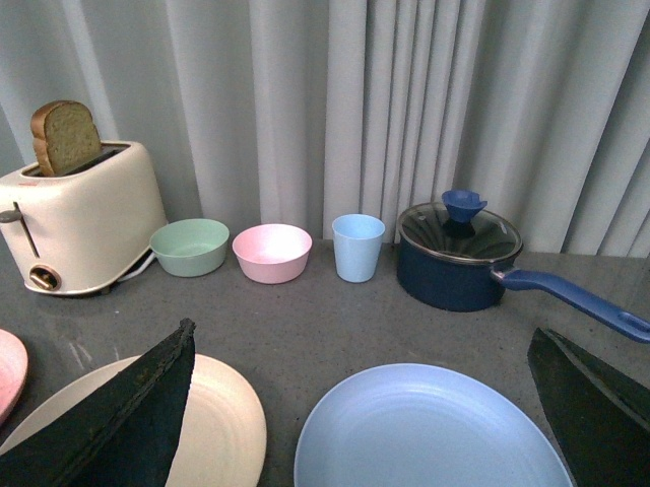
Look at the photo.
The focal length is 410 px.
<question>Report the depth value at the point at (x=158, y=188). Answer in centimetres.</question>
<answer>It's 71.1 centimetres away.</answer>
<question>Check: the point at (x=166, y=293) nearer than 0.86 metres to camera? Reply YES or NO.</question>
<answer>YES</answer>
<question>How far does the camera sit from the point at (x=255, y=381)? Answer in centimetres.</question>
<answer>Roughly 43.4 centimetres.</answer>
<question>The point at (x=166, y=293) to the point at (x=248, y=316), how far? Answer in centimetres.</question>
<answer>Roughly 13.0 centimetres.</answer>
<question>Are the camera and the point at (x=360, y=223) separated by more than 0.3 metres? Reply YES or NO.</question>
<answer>YES</answer>
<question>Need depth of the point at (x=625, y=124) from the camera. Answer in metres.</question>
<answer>Around 0.557 metres.</answer>
